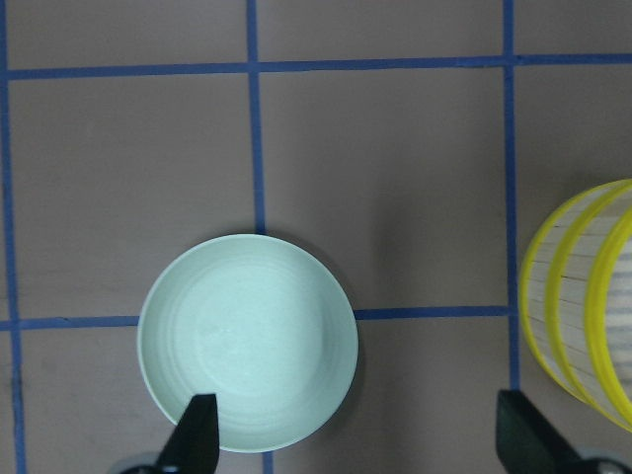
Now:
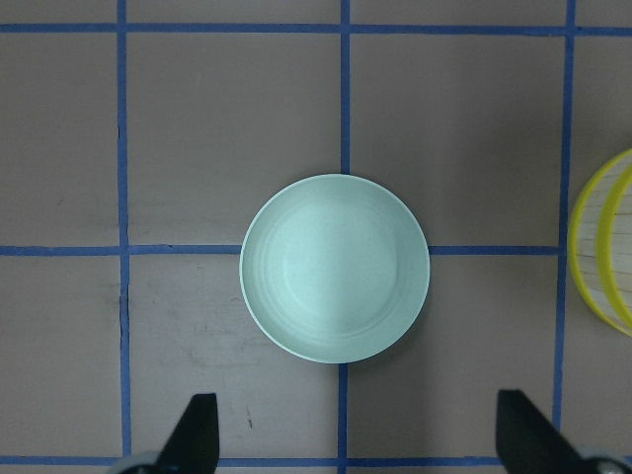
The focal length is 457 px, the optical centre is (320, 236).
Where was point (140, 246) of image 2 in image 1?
[32, 320]
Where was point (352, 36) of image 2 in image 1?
[261, 75]
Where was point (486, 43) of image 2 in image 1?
[414, 78]
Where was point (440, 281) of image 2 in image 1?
[374, 350]
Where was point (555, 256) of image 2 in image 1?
[505, 316]
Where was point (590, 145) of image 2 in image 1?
[538, 188]
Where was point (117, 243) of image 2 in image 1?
[6, 317]
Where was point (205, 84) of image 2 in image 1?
[100, 136]
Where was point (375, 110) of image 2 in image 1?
[292, 157]
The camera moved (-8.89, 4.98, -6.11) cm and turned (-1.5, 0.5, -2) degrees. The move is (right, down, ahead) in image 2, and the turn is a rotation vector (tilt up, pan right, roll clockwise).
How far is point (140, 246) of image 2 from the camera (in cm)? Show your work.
In image 1: (32, 320)
Lens distortion: small
With the camera's turn undone = (32, 320) rotated by (1.5, -0.5, 2) degrees = (25, 298)
Shift in x = 25 - 140 = -115 px
Pixels from centre = 25 - 320 = -295 px
Depth = (focal length * move right - pixels from centre * move ahead) / shift = (457 * (-8.89) - (-295) * (-6.11)) / (-115) = (-4062.73 - 1802.45) / (-115) = -5865.18 / (-115) = 51.0 cm
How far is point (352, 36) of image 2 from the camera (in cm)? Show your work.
In image 1: (261, 75)
Lens distortion: small
With the camera's turn undone = (261, 75) rotated by (1.5, -0.5, 2) degrees = (262, 59)
Shift in x = 262 - 352 = -90 px
Pixels from centre = 262 - 320 = -58 px
Depth = (focal length * move right - pixels from centre * move ahead) / shift = (457 * (-8.89) - (-58) * (-6.11)) / (-90) = (-4062.73 - 354.38) / (-90) = -4417.11 / (-90) = 49.1 cm
